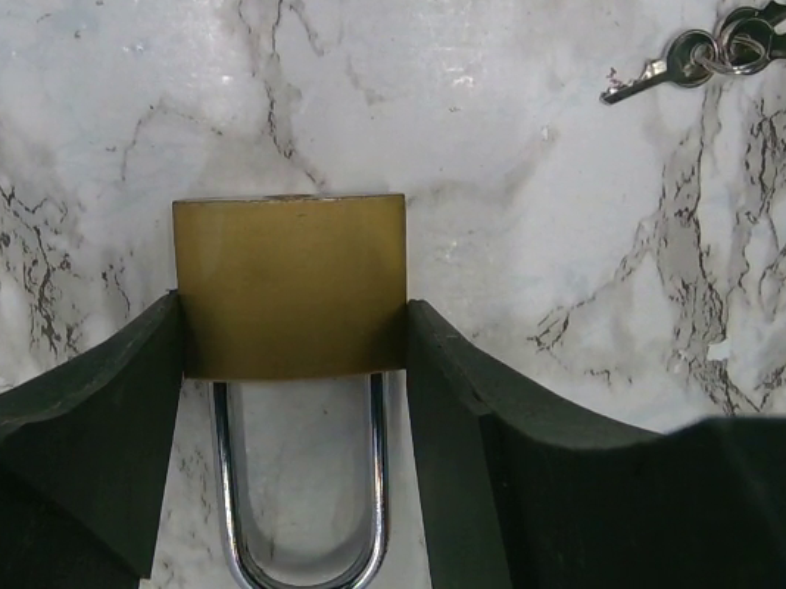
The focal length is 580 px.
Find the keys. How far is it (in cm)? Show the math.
Position in the image: (710, 47)
Endpoints: (690, 30), (703, 85)
Apparent span = sqrt((703 - 690)**2 + (85 - 30)**2) = 57 px
Physical span ~ 1.5 cm
Depth = focal length * physical span / apparent span = 580 * 1.5 / 57 = 15.3 cm
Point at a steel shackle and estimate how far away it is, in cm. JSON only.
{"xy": [298, 530], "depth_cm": 16.5}
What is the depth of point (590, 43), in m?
0.152
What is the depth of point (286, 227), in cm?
13.8
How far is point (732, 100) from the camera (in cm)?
15.6
